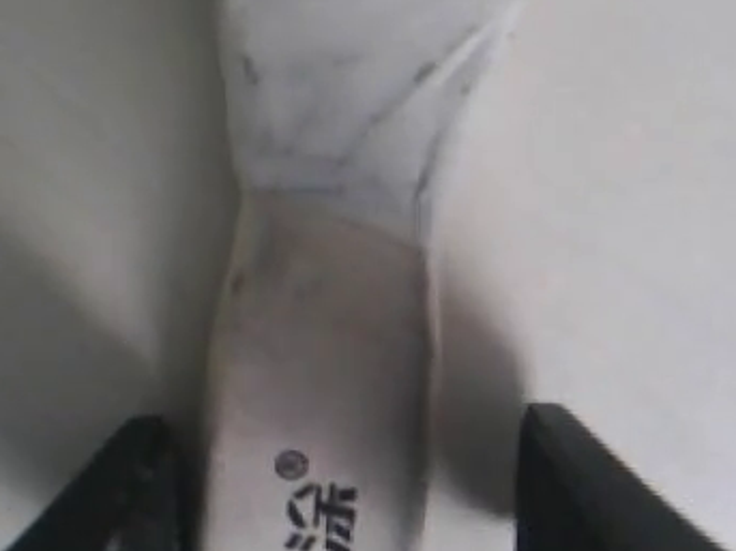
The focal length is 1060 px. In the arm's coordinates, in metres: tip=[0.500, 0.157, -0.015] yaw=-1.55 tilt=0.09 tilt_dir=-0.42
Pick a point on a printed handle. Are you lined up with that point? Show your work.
Printed handle: pixel (322, 453)
Spot straight below the gripper: (341, 492)
Error right in the picture: about -0.002 m
Error up in the picture: about 0.008 m
Picture right, in the arm's axes = (cos(yaw), sin(yaw)) = (cos(-1.55), sin(-1.55)) = (0.021, -1.000)
Picture up, in the arm's axes = (-sin(yaw), cos(yaw)) = (1.000, 0.021)
Move = error right * picture right + error up * picture up = -0.002 * (0.021, -1.000) + 0.008 * (1.000, 0.021) = (0.008, 0.002) m
New position = tip + move = (0.500, 0.157) + (0.008, 0.002) = (0.508, 0.159) m
Length of the move = sqrt(0.008^2 + 0.002^2) = 0.008 m
Lined up (within 0.02 m)? 0.008 < 0.02, so yes
